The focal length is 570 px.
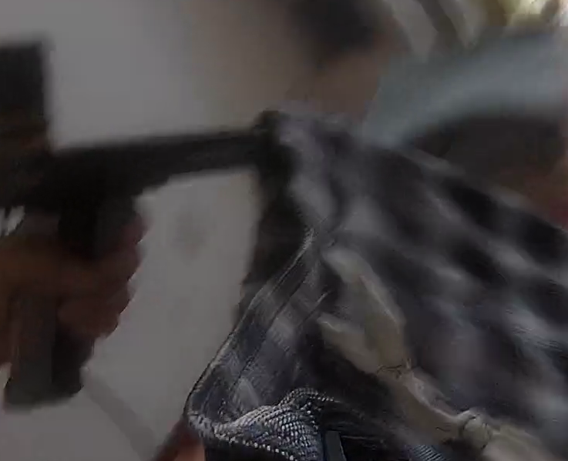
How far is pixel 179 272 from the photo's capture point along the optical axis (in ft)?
4.26

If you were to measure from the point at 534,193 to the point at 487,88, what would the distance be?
134mm

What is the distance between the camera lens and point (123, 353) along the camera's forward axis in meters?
1.19

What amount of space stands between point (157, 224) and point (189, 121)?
25.0cm

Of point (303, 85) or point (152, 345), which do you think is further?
point (303, 85)

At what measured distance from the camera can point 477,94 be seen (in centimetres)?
55.6

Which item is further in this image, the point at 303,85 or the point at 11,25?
the point at 303,85

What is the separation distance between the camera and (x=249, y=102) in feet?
4.61

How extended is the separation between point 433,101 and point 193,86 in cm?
81.3

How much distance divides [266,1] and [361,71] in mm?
324

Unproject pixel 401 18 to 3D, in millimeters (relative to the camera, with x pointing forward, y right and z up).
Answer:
(1405, 299, 561)

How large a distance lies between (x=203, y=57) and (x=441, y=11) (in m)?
0.67

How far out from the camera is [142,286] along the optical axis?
4.038ft

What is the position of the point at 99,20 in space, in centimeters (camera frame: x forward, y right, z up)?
(113.8, -39.3, 46.2)

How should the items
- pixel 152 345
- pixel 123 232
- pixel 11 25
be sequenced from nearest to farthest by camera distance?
pixel 123 232, pixel 11 25, pixel 152 345

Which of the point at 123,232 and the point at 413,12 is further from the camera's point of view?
the point at 413,12

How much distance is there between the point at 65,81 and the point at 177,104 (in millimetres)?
275

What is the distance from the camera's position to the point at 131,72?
3.919ft

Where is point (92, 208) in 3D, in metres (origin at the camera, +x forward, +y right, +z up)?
(0.265, -0.092, 0.012)

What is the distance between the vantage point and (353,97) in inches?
63.32

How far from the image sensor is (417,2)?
1.46 metres

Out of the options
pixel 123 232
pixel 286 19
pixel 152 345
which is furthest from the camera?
pixel 286 19

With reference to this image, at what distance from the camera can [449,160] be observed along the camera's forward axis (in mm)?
516
